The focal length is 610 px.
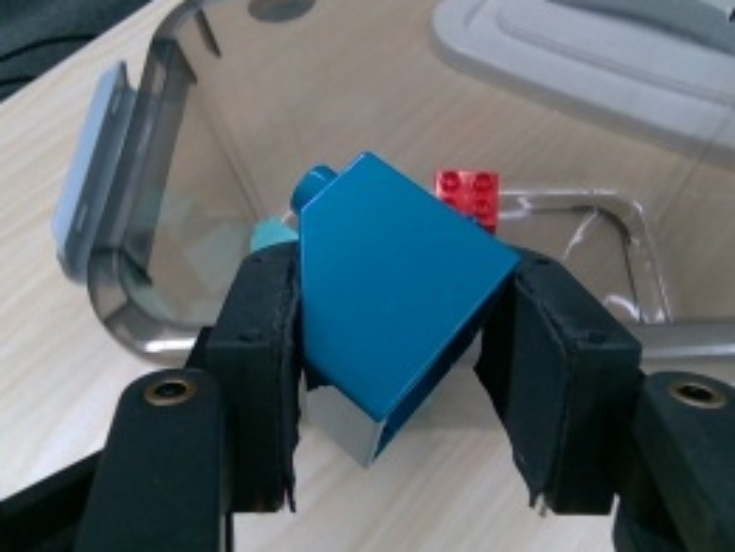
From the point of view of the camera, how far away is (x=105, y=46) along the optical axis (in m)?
0.433

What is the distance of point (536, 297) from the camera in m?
0.090

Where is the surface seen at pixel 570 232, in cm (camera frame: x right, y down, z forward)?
(10.4, -2.3, 31.9)

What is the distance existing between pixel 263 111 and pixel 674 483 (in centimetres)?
25.5

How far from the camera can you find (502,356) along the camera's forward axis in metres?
0.101

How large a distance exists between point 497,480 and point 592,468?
195mm

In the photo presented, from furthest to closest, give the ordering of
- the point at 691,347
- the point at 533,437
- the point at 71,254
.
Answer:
1. the point at 71,254
2. the point at 691,347
3. the point at 533,437

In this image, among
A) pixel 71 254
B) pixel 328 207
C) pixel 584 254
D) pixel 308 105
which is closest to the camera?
pixel 328 207

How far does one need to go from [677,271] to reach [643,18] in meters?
0.123

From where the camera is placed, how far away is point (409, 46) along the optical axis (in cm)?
26.2

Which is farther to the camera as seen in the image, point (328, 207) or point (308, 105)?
point (308, 105)

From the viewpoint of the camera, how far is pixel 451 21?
0.251 meters

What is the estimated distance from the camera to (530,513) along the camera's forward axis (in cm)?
25.6

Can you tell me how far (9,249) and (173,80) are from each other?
189 millimetres

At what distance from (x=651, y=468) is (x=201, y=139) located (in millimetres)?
219

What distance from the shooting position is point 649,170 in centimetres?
32.1

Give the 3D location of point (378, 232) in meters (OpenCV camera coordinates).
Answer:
(0.002, -0.007, 0.103)

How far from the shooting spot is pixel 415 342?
0.092 meters

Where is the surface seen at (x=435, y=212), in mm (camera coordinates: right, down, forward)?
(11, -11, 105)

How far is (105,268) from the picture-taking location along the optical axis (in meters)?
0.178

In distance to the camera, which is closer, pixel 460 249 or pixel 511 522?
pixel 460 249

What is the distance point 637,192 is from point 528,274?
0.264 meters
